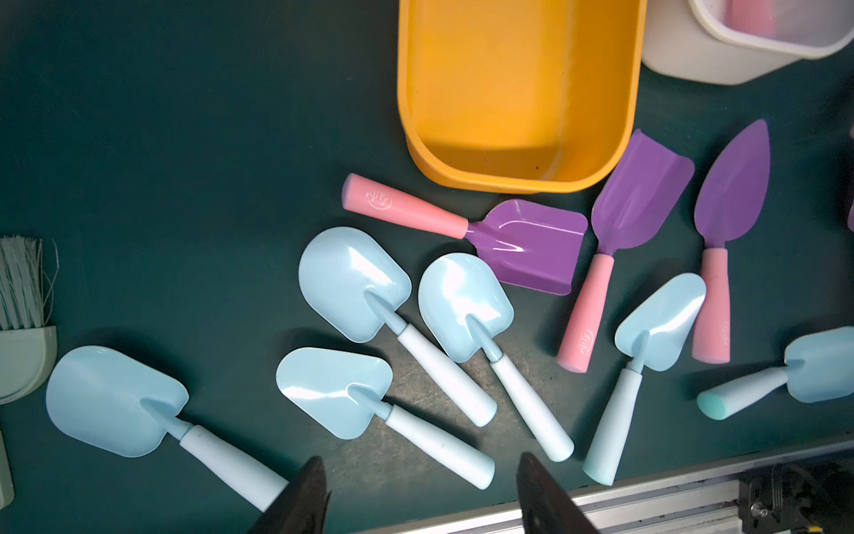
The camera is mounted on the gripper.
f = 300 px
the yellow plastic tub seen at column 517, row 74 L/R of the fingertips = right
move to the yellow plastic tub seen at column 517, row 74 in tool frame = 8.1 centimetres right, then 12.0 centimetres up, then 23.9 centimetres forward
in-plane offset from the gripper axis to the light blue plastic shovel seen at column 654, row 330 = 22.7 centimetres right, then 8.5 centimetres down
